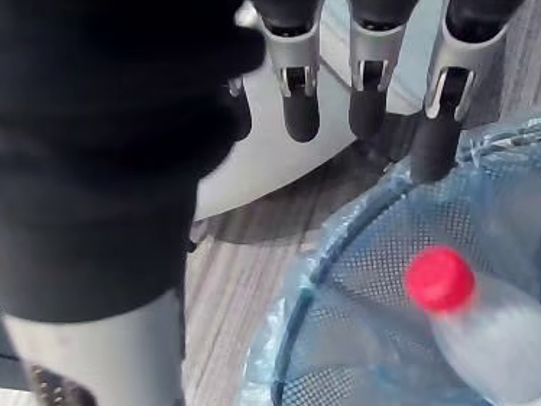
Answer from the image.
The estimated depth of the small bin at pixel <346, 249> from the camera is 218mm.
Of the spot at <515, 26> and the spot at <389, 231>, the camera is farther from the spot at <515, 26>.
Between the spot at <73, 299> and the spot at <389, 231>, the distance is 179mm.
